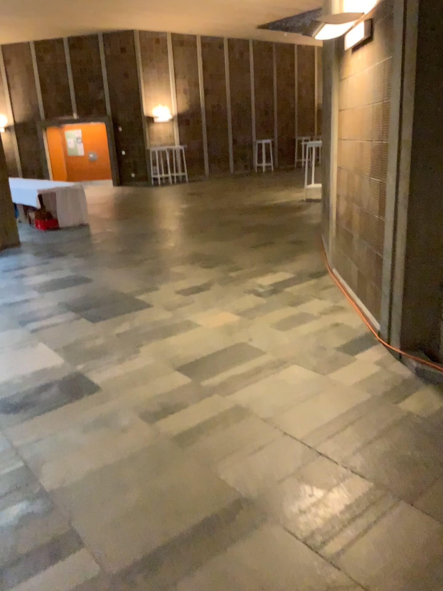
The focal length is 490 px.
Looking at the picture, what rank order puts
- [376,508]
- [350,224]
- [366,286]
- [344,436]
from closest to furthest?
[376,508] < [344,436] < [366,286] < [350,224]

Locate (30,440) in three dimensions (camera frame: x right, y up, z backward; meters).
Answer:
(-0.96, -0.77, -2.49)

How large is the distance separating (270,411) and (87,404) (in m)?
1.03

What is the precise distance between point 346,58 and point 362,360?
2492 mm

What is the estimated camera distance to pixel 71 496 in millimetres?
2088

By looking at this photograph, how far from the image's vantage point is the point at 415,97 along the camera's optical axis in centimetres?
273

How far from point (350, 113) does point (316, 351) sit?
2.00 m

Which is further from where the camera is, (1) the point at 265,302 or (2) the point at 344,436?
(1) the point at 265,302

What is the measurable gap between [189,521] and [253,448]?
53cm

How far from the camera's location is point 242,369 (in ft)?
10.2

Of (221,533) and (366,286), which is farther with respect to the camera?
(366,286)

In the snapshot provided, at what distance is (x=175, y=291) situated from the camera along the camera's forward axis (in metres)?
4.66

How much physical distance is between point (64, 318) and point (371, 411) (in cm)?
266

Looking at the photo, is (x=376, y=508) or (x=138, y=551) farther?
(x=376, y=508)

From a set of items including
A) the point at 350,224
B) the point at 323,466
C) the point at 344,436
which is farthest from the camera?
the point at 350,224

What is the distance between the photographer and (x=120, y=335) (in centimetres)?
376

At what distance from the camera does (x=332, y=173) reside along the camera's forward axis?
4730 mm

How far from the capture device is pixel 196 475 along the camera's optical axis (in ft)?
7.12

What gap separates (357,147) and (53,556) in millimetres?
3379

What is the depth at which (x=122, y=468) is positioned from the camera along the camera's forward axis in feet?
7.35

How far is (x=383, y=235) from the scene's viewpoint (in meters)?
3.25

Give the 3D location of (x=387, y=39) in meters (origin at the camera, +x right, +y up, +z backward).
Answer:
(1.02, 1.52, -3.01)

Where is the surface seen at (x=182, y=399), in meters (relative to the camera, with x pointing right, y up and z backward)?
(-0.22, -0.62, -2.80)
